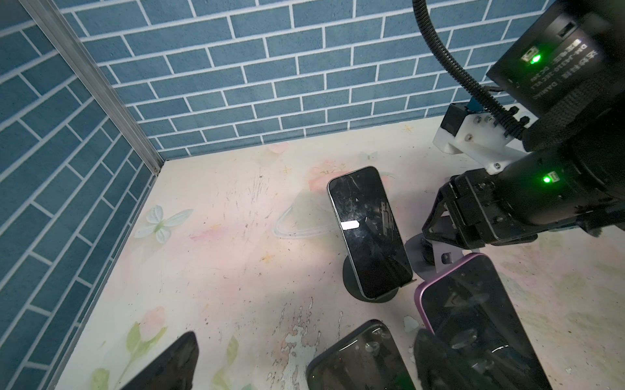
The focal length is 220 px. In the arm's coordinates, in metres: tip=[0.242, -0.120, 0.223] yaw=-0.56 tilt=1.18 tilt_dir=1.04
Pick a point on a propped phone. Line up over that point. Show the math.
Propped phone: at (358, 361)
Spot straight below the gripper: (311, 371)
Gap right in the image: about 0.035 m
Gap up in the image: about 0.005 m
Image right, in the arm's axes = (cos(yaw), sin(yaw)) = (cos(-0.56), sin(-0.56)) = (0.847, -0.531)
Image up, in the arm's axes = (-sin(yaw), cos(yaw)) = (0.531, 0.847)
Move = gap right * image right + gap up * image up = 0.035 * (0.847, -0.531) + 0.005 * (0.531, 0.847) = (0.032, -0.014) m
Target = tip + move = (0.242, -0.120) + (0.032, -0.014) = (0.274, -0.134) m
Distance to move = sqrt(0.032^2 + (-0.014)^2) = 0.035 m
Lined up before the move (within 0.02 m)? 0.035 >= 0.02, so no
